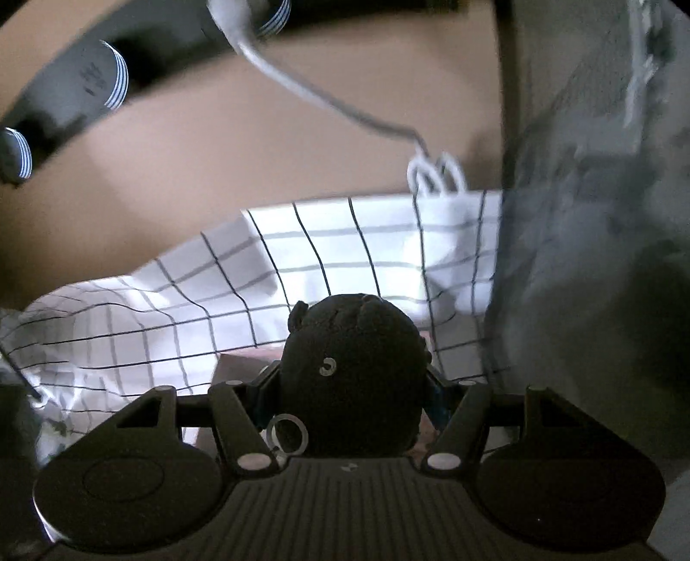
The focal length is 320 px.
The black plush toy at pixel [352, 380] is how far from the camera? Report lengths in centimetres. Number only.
10.3

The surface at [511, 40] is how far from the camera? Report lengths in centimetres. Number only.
10.3

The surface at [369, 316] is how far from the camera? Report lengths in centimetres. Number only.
11.5

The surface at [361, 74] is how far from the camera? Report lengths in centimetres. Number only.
19.0

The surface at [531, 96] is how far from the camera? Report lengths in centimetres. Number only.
12.2

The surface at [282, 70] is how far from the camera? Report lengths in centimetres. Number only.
18.6

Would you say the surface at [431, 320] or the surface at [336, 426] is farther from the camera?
surface at [431, 320]

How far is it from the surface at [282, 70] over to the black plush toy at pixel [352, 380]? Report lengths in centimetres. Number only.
20.9

